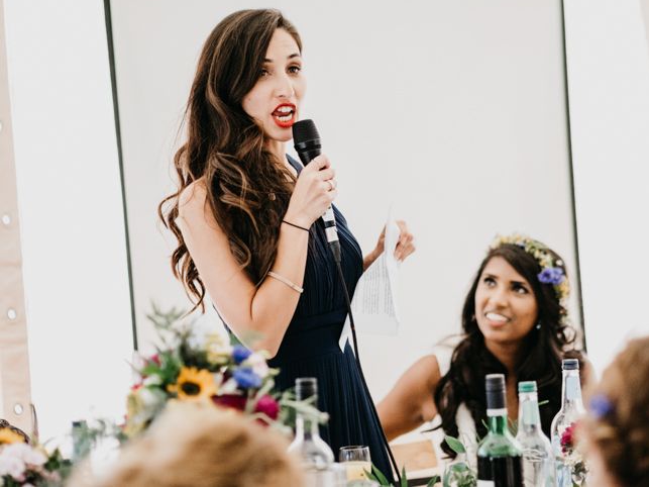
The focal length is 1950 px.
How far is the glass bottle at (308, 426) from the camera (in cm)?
300.8
